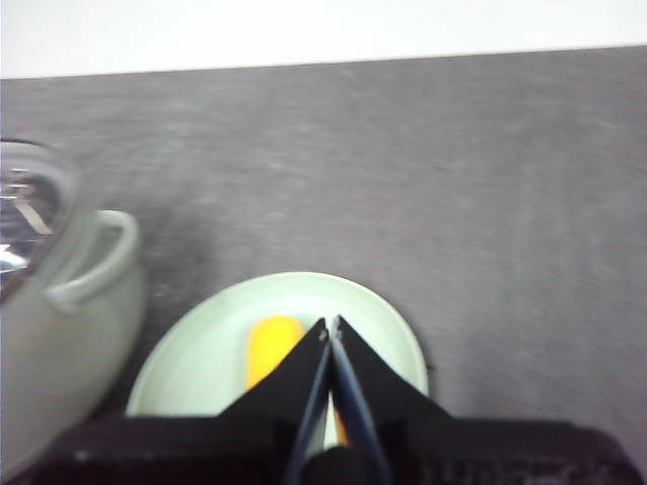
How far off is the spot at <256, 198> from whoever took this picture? about 50.8 cm
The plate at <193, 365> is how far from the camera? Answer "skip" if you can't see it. about 35.1 cm
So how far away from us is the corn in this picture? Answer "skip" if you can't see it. about 31.6 cm
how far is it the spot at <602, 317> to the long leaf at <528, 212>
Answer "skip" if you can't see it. skip
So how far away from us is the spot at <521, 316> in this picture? about 35.6 cm
